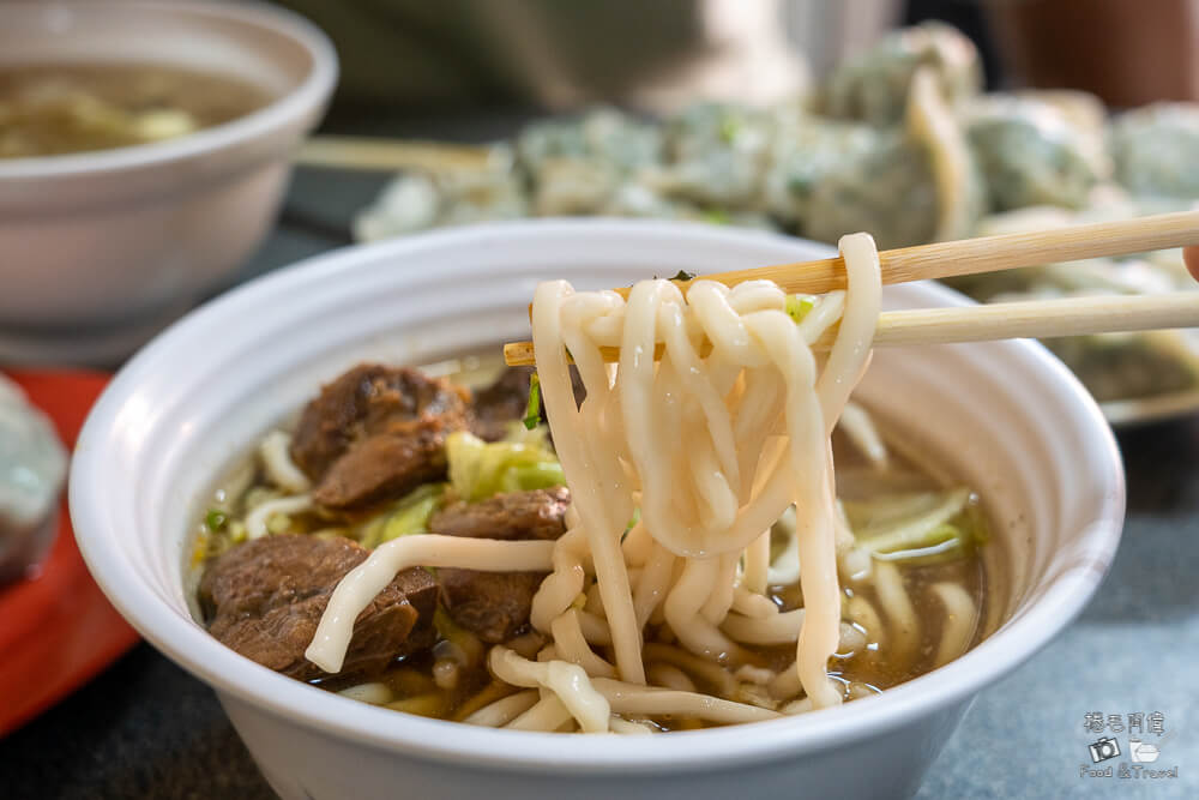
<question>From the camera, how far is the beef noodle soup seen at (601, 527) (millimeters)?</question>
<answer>269</answer>
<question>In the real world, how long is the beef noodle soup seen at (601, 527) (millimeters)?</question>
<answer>136</answer>
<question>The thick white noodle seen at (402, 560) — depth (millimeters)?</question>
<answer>280</answer>
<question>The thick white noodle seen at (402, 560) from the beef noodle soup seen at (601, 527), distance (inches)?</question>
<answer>1.4</answer>
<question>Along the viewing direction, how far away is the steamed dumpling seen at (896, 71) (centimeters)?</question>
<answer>52.9</answer>
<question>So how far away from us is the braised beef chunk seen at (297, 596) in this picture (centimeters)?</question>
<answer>28.5</answer>
